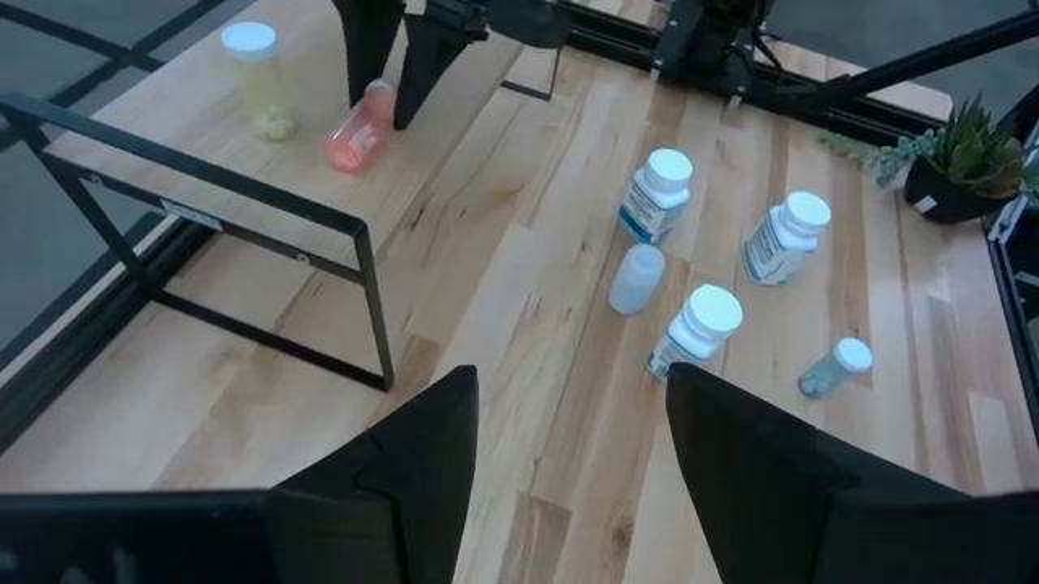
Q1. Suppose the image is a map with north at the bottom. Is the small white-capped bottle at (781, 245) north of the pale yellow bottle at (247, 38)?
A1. yes

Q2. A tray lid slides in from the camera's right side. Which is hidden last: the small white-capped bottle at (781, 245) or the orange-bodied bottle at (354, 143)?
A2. the orange-bodied bottle

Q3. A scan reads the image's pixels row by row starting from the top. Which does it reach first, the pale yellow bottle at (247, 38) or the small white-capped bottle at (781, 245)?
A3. the pale yellow bottle

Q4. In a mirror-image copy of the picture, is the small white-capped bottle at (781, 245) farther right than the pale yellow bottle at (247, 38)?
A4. no

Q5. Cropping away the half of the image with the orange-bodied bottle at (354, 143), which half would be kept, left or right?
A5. right

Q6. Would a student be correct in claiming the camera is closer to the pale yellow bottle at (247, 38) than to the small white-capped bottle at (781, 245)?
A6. yes

